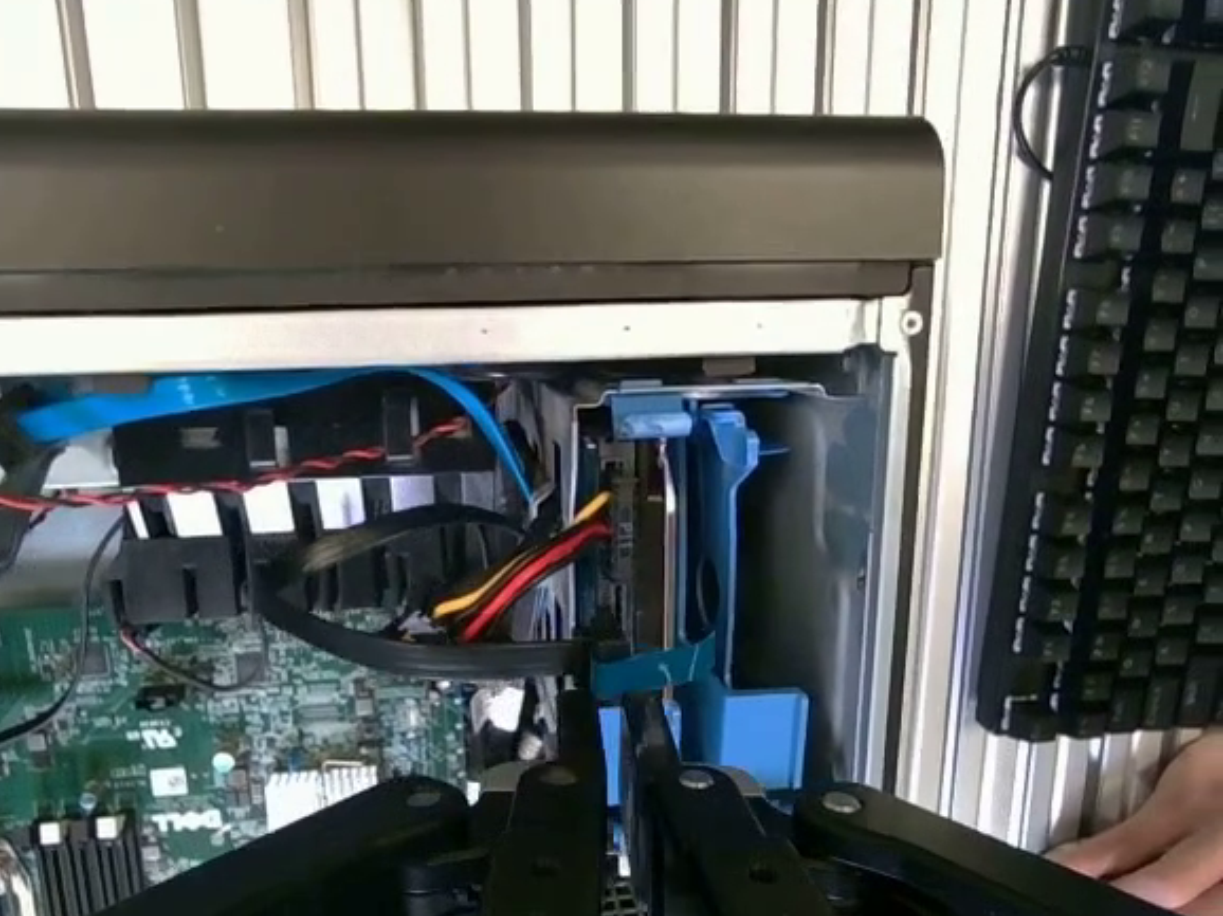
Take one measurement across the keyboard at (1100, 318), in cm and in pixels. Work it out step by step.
Physical size ≈ 29.0 cm
Endpoints: (1100, 32), (1100, 735)
Size in the image = 735 − 32 = 703 px
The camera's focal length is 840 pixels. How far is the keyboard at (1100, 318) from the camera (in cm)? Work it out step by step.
Depth = focal length × physical size ÷ size in the image = 840 × 29.0 ÷ 703 = 34.7 cm
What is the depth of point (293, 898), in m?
0.08
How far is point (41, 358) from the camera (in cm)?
15.3
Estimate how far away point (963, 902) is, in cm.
8.8
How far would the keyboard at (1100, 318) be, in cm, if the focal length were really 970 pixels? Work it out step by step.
Depth = focal length × physical size ÷ size in the image = 970 × 29.0 ÷ 703 = 40.0 cm
